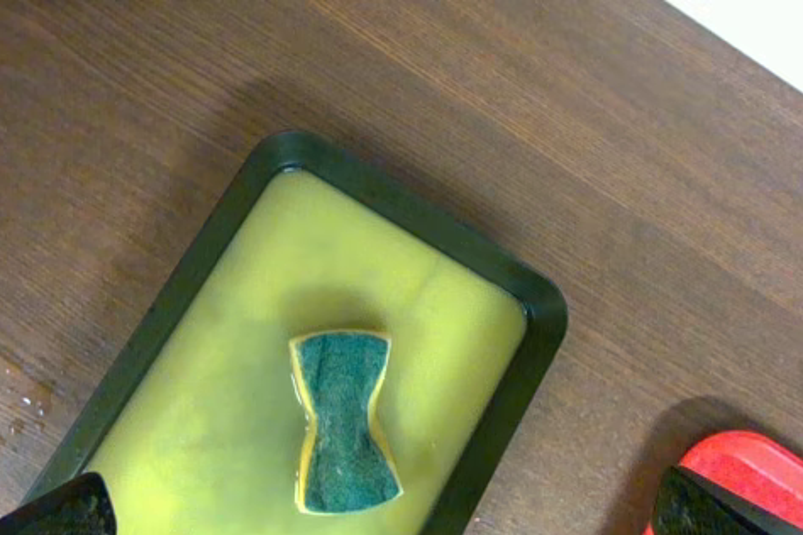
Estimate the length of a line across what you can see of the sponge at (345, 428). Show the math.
Actual size: about 9.1 cm
Edges: (341, 330), (349, 511)
Size in the image = sqrt((349 - 341)^2 + (511 - 330)^2) = 181 px
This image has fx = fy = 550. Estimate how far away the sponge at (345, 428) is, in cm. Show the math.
Distance from the camera = focal length * actual size / size in the image = 550 * 9.1 / 181 = 27.7 cm
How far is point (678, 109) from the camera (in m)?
0.370
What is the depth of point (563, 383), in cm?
33.5
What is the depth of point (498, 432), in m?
0.294
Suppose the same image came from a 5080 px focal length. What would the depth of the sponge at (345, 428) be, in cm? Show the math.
Distance from the camera = focal length * actual size / size in the image = 5080 * 9.1 / 181 = 255.4 cm
